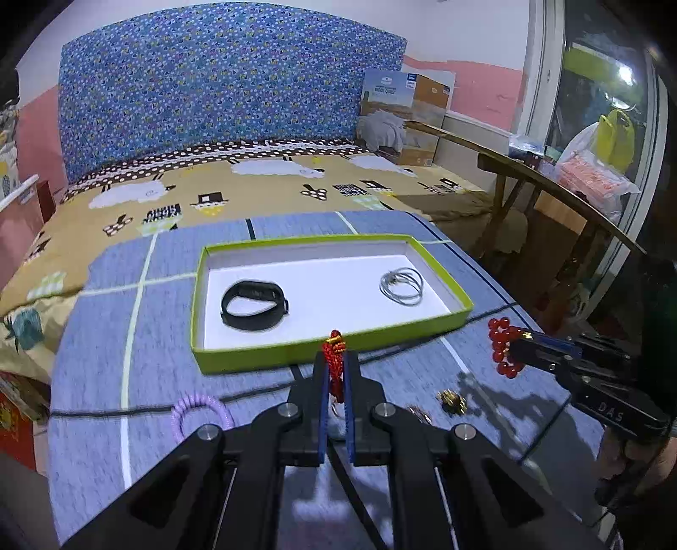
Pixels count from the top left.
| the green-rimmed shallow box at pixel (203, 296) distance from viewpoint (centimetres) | 24.4 |
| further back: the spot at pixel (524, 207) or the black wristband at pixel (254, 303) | spot at pixel (524, 207) |
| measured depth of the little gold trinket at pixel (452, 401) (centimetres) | 19.0 |
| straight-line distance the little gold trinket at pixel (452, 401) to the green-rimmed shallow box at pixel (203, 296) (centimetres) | 25.5 |
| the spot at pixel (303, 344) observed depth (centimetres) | 19.7 |
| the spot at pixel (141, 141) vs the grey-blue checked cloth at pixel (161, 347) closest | grey-blue checked cloth at pixel (161, 347) |
